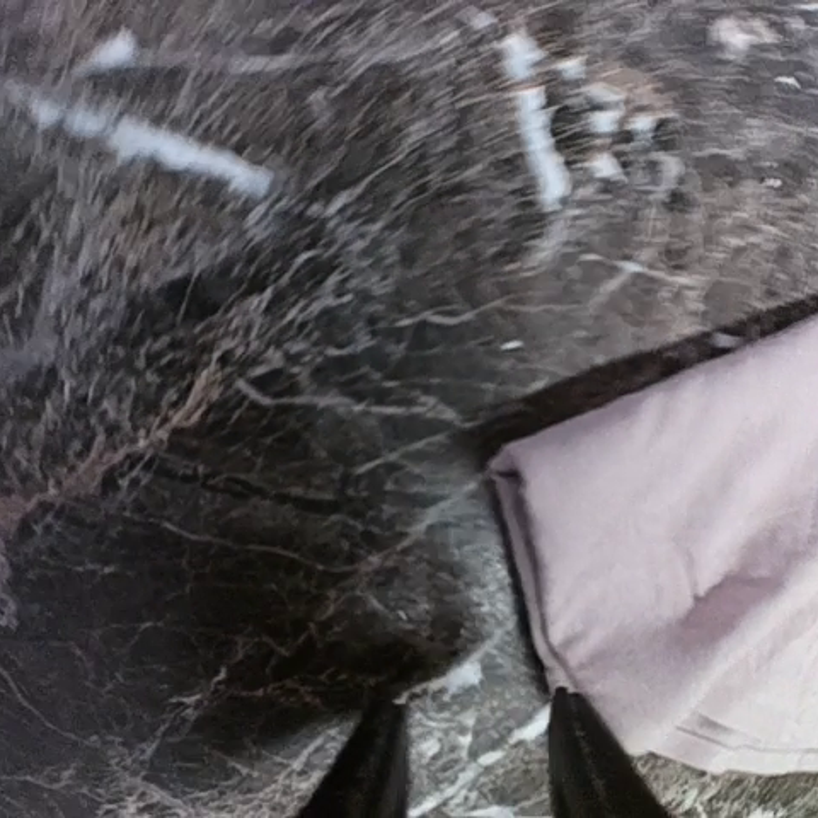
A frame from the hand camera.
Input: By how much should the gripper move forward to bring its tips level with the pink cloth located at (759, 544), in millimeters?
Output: About 39 millimeters along the axis.
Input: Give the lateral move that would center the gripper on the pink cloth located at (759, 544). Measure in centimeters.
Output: Something like 6.7 centimeters to the right.
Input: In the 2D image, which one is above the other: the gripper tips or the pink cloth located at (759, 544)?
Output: The pink cloth located at (759, 544) appears above the gripper tips in the 2D image.
